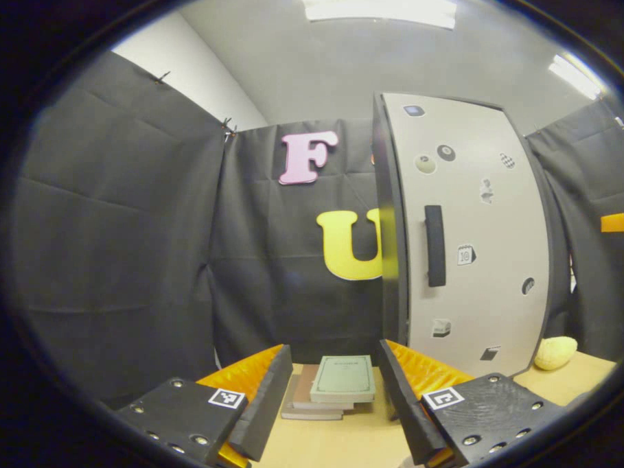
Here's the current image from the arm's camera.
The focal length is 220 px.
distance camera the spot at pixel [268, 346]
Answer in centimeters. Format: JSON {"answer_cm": 87.7}
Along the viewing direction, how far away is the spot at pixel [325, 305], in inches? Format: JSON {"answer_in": 34.4}
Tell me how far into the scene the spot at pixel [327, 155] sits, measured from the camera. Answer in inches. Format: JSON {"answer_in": 41.5}
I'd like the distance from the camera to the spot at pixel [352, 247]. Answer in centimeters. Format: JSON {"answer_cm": 90.8}
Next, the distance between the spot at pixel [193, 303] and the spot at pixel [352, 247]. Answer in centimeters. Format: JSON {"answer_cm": 74.7}
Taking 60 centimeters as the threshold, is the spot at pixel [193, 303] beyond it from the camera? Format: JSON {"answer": true}
